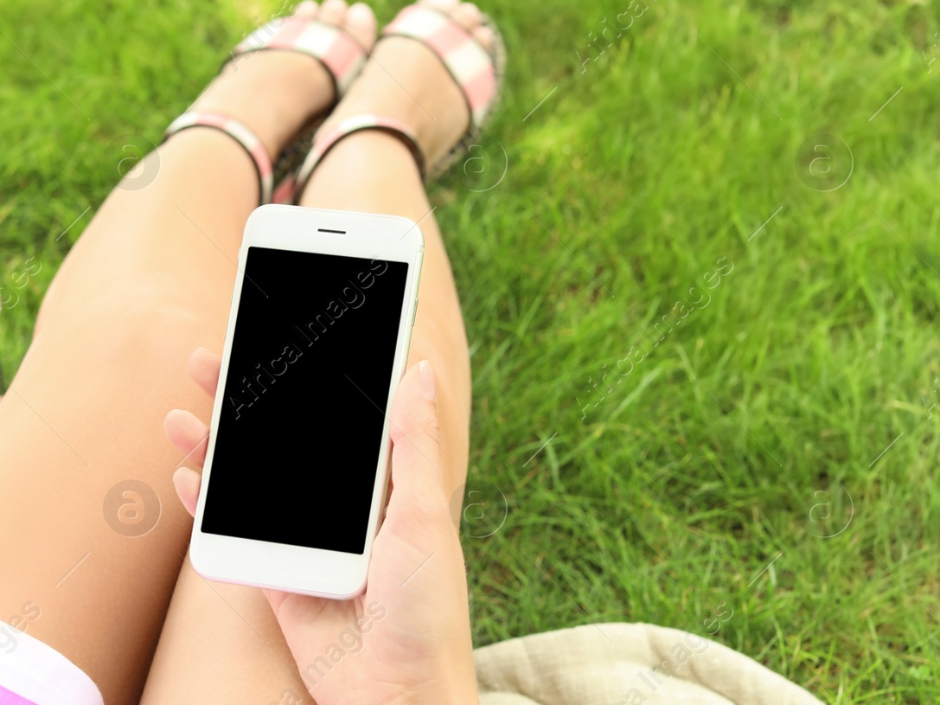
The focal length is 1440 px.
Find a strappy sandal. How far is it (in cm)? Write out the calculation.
Location: (457, 64)
Edge pixels: (291, 200), (496, 31)
Span in pixels = √((496 − 291)² + (200 − 31)²) = 266 px
Real span ≈ 15.8 cm
Distance = focal length × real span ÷ span in pixels = 1440 × 15.8 ÷ 266 = 85.5 cm
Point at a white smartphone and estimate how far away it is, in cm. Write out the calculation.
Location: (307, 400)
Edge pixels: (271, 587), (343, 211)
Span in pixels = √((343 − 271)² + (587 − 211)²) = 383 px
Real span ≈ 15.4 cm
Distance = focal length × real span ÷ span in pixels = 1440 × 15.4 ÷ 383 = 57.9 cm
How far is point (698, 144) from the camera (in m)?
0.835
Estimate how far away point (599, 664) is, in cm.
62.7
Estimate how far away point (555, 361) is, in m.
0.779
